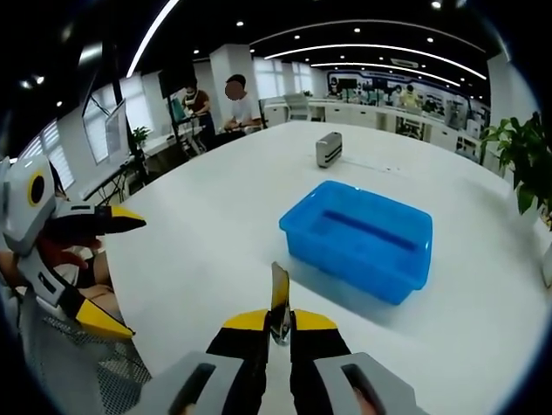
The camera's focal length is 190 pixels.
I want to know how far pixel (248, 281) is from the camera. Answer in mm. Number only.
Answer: 203
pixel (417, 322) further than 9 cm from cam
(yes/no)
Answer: Yes
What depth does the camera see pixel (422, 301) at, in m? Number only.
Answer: 0.138
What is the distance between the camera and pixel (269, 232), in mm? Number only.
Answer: 269
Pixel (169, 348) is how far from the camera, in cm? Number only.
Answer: 13.1
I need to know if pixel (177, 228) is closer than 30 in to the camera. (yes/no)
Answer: Yes
